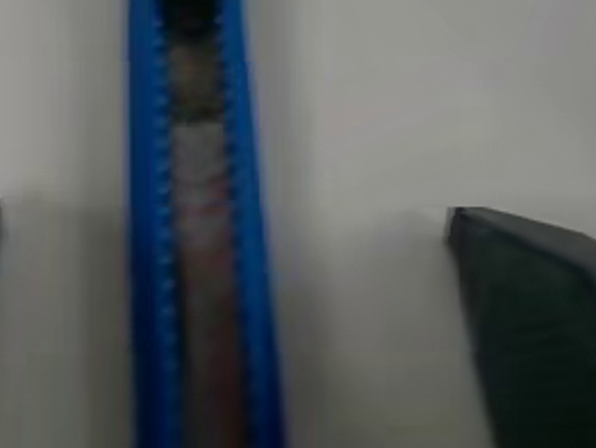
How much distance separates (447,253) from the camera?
0.105 meters

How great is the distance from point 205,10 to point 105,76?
0.049ft

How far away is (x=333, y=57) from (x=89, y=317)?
4.5 cm

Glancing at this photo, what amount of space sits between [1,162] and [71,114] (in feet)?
0.034

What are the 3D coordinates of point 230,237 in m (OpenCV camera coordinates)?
(-0.007, 0.001, 0.098)

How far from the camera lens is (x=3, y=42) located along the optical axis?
0.110 m

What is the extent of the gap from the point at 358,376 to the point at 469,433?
0.013 meters

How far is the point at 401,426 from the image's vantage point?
9.7 centimetres

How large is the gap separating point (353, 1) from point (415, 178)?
0.089 ft

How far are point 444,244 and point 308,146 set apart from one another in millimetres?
19

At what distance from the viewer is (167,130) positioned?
102 mm

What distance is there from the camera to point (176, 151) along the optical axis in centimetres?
10.2

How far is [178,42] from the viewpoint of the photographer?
10.8 centimetres

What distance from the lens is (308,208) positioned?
10.5 centimetres

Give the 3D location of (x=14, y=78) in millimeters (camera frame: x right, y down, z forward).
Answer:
(-35, -18, 108)

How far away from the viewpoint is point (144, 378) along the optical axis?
90 mm

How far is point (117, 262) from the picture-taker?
99 mm

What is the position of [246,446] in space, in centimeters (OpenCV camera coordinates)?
(-0.5, 2.1, 8.8)
